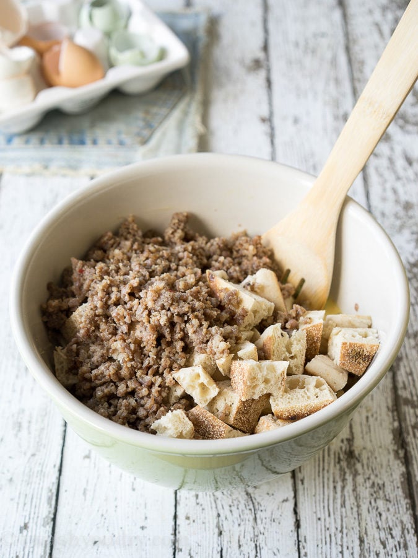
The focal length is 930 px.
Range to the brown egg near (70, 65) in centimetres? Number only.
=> 76
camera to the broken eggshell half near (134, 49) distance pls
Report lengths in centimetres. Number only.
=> 82
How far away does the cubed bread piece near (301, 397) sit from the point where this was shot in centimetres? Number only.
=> 52
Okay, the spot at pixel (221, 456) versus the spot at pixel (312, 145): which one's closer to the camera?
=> spot at pixel (221, 456)
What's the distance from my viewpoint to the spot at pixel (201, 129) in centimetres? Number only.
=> 77
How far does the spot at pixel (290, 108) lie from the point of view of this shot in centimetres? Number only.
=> 80
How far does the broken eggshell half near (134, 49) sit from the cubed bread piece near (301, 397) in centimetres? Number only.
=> 41
